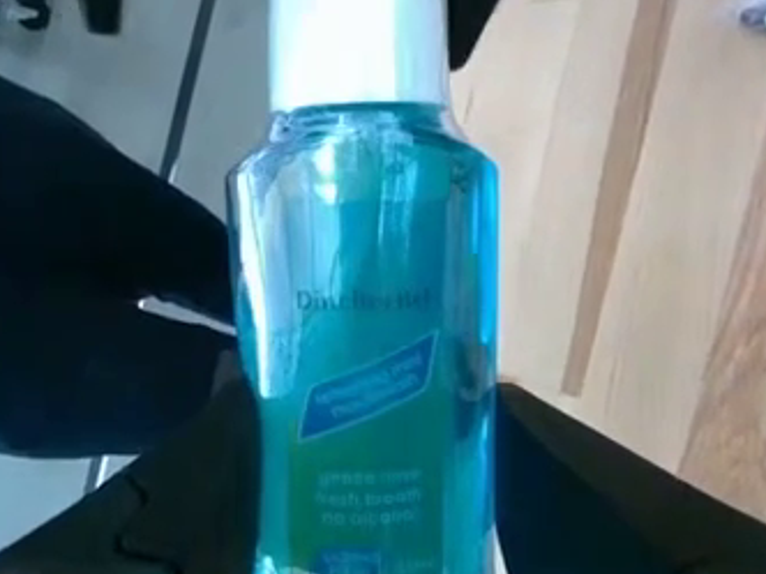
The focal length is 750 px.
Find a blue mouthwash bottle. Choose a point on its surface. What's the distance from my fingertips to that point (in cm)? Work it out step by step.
Where the fingertips would meet: at (375, 412), depth ~ 10.9 cm
Blue mouthwash bottle: at (363, 328), depth ~ 8.6 cm
Ahead = object depth - fingertip depth = 8.6 - 10.9 = -2.3 cm
Right of the fingertips ~ -0.4 cm
Down from the fingertips ~ -1.3 cm
Total distance = sqrt(ahead**2 + right**2 + down**2) = sqrt((-2.3)**2 + (-0.4)**2 + (-1.3)**2) = 2.7 cm
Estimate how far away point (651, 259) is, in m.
0.293
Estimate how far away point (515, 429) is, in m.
0.091
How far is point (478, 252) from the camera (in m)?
0.091
